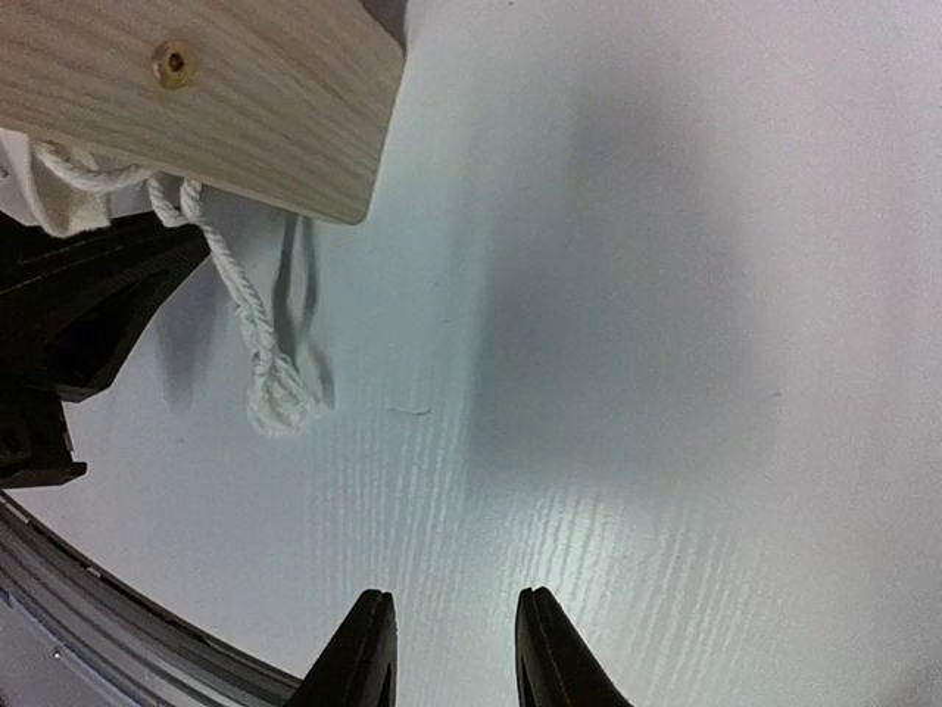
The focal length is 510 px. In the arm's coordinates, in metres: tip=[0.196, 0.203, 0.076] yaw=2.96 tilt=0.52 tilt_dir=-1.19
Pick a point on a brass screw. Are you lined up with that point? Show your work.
Brass screw: at (174, 58)
Spot straight below the gripper: (525, 494)
Offset right in the picture ≈ -0.061 m
Offset up in the picture ≈ 0.120 m
Picture right, in the arm's axes = (cos(yaw), sin(yaw)) = (cos(2.96), sin(2.96)) = (-0.984, 0.181)
Picture up, in the arm's axes = (-sin(yaw), cos(yaw)) = (-0.181, -0.984)
Move = offset right × picture right + offset up × picture up = -0.061 × (-0.984, 0.181) + 0.120 × (-0.181, -0.984) = (0.038, -0.129) m
Target = tip + move = (0.196, 0.203) + (0.038, -0.129) = (0.234, 0.074) m
Length of the move = √(0.038² + (-0.129)²) = 0.134 m
Lined up (within 0.02 m)? 0.134 ≥ 0.02, so no
